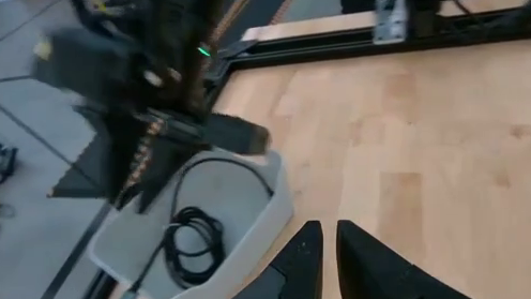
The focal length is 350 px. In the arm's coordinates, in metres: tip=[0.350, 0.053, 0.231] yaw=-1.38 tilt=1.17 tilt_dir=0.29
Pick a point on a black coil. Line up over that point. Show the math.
Black coil: at (192, 242)
Spot straight below the gripper: below the picture
Gap right in the picture ≈ -0.194 m
Gap up in the picture ≈ 0.187 m
Picture right, in the arm's axes = (cos(yaw), sin(yaw)) = (cos(-1.38), sin(-1.38)) = (0.190, -0.982)
Picture up, in the arm's axes = (-sin(yaw), cos(yaw)) = (0.982, 0.190)
Move = gap right · picture right + gap up · picture up = -0.194 · (0.190, -0.982) + 0.187 · (0.982, 0.190) = (0.147, 0.226) m
Goal = tip + move = (0.350, 0.053) + (0.147, 0.226) = (0.497, 0.279) m
Distance to move = √(0.147² + 0.226²) = 0.270 m
Lined up already (within 0.02 m)? 0.270 ≥ 0.02, so no
